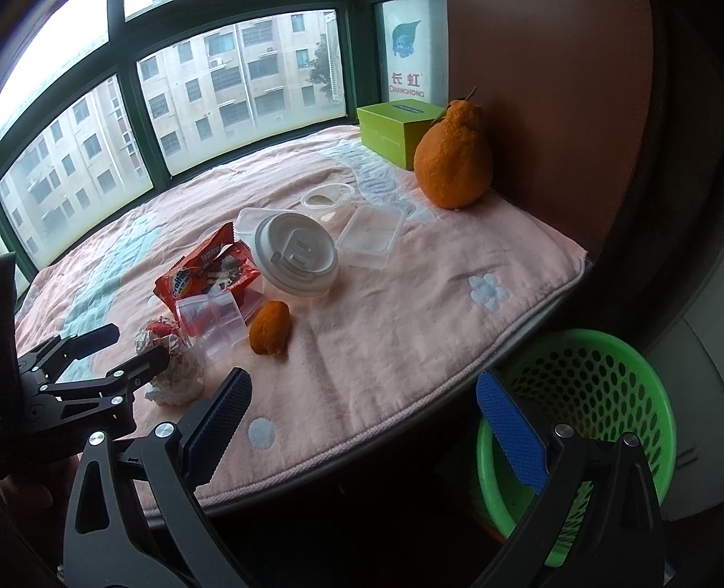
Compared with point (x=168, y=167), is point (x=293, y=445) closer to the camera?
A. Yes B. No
A. Yes
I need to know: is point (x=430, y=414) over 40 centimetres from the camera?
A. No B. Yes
A. No
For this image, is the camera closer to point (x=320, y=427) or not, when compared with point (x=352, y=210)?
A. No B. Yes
B. Yes
